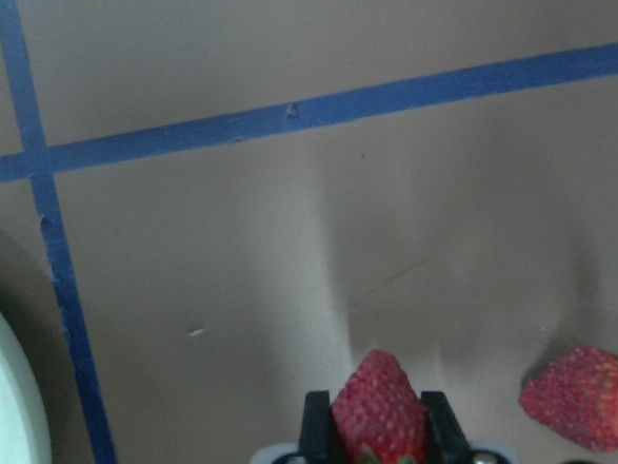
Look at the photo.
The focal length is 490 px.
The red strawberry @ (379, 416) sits 2 centimeters from the gripper's fingertips.
